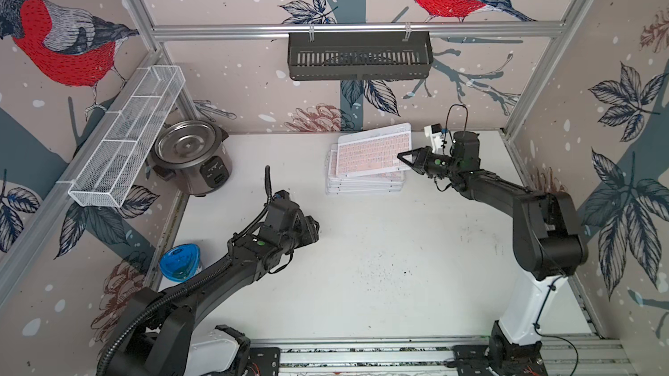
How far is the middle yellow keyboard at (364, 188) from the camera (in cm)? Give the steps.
Endpoints: (326, 190), (402, 186)
Physical span ≈ 24.8 cm
Apparent span = √((402 − 326)² + (190 − 186)²) = 76 px
Focal length ≈ 320 px
Depth = focal length × physical span ÷ apparent span = 320 × 24.8 ÷ 76 = 104.4 cm
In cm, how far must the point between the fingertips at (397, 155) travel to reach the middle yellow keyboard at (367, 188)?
17.3
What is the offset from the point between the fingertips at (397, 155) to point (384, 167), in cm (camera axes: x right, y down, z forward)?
-3.6, 3.7, 1.8
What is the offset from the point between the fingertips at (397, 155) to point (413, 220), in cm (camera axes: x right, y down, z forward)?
5.7, 19.9, 5.6
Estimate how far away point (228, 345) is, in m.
0.613
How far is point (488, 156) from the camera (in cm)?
116.7
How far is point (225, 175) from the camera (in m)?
1.022
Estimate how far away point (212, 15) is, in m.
0.931
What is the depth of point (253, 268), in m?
0.587
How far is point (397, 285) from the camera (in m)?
0.869
